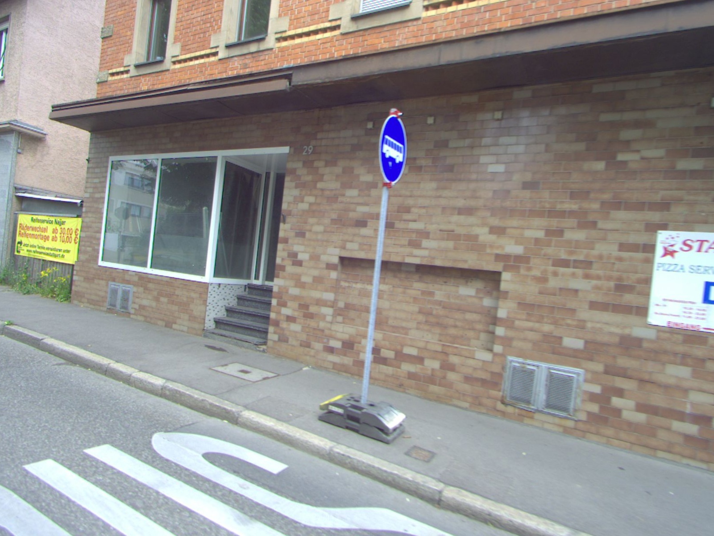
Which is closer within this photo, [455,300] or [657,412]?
[657,412]

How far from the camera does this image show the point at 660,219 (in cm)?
452

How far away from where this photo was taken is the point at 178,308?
7.68 meters

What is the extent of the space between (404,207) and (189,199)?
7427 mm

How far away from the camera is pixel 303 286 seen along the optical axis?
6463 mm

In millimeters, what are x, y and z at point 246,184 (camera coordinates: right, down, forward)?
(-2045, -1483, 8107)

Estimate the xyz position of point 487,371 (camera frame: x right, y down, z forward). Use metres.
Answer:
(1.52, 1.16, 5.16)

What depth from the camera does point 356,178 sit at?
242 inches

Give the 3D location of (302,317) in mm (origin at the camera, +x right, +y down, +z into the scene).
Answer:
(-805, 700, 6427)

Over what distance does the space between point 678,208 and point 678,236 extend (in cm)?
27

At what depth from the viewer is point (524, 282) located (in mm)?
5066

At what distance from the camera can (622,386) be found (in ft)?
14.9

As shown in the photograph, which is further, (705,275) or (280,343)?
(280,343)

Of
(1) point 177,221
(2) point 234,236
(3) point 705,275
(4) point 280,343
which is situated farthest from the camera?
(1) point 177,221

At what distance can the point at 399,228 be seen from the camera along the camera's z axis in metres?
5.80

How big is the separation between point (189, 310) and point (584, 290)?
19.8ft

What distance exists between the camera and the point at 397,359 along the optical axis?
5.69 meters

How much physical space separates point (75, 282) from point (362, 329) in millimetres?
6988

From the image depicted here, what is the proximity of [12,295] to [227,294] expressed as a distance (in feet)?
19.0

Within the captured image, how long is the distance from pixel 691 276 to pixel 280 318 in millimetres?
4952

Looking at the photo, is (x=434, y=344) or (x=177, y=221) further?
(x=177, y=221)

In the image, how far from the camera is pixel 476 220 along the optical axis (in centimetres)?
533

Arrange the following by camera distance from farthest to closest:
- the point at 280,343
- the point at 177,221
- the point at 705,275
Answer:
the point at 177,221 > the point at 280,343 > the point at 705,275
